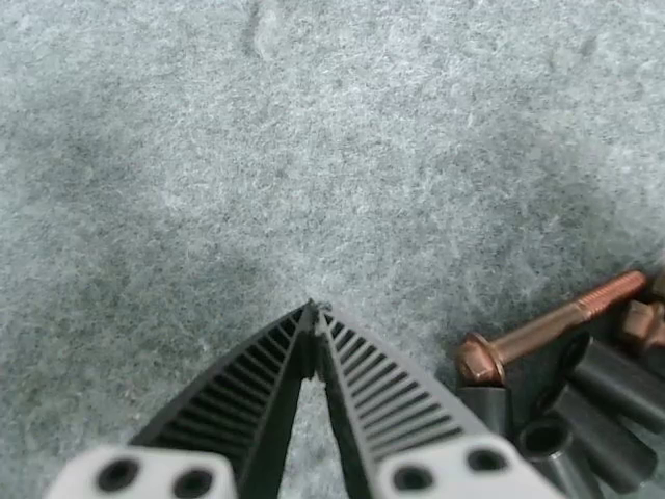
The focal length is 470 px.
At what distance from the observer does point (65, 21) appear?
0.742 feet

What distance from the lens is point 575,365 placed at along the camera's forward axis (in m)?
0.154

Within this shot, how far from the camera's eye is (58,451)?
0.162 metres

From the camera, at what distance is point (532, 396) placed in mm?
161

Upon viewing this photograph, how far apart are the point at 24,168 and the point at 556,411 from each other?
0.738 feet

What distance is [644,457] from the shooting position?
14.2 cm

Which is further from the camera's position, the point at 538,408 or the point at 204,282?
the point at 204,282

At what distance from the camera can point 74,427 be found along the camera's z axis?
164 millimetres

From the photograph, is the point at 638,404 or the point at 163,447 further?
the point at 638,404

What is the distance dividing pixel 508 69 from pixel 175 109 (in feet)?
0.481

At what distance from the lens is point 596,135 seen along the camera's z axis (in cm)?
19.2

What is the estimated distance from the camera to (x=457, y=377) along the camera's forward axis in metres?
0.163

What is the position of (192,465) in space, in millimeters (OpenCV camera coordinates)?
(-22, 33, 72)

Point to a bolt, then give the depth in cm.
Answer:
(551,327), 16.0 cm

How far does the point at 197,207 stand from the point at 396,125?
0.292ft

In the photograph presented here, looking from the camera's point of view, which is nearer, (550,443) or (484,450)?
(484,450)

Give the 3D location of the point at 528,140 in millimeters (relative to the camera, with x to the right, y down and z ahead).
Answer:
(80, -45, 192)

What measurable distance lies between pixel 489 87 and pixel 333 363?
151 millimetres
